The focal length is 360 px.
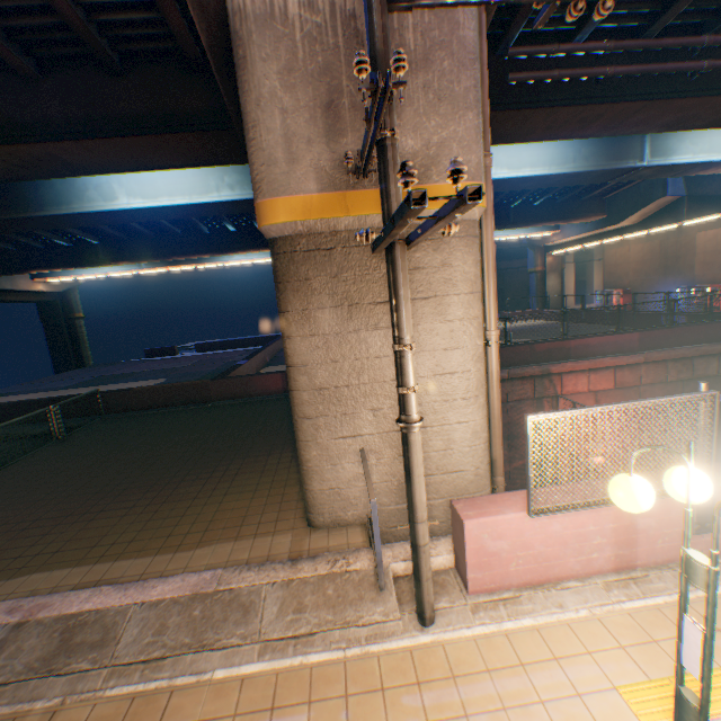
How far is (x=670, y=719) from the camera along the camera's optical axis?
9.71 feet

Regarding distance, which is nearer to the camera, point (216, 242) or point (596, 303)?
point (216, 242)

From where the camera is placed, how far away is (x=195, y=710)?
3.41 metres

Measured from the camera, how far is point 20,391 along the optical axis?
22625mm

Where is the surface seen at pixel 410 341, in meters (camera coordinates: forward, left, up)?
(3.50, -0.49, 0.18)

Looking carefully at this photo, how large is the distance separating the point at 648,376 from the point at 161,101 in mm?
19734

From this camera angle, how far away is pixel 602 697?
317 cm

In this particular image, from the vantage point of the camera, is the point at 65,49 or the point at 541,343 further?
the point at 541,343

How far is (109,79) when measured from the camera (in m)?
8.04

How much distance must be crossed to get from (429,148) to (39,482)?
1090cm

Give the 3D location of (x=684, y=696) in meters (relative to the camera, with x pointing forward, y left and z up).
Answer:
(2.67, -2.40, -2.49)

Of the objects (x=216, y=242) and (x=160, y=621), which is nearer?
(x=160, y=621)

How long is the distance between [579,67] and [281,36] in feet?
27.3

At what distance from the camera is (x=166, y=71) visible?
811 cm

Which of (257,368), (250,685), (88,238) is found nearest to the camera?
(250,685)

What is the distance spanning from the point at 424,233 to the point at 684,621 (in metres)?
3.44

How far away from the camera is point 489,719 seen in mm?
3096

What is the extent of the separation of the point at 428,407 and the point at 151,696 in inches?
177

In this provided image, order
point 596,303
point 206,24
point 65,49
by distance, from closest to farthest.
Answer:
point 206,24, point 65,49, point 596,303

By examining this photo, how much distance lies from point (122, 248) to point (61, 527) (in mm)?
22768

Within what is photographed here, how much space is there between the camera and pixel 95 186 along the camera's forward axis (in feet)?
43.2

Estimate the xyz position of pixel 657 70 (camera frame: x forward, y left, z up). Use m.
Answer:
(8.66, -7.13, 6.97)

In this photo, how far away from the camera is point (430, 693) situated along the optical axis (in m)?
3.34
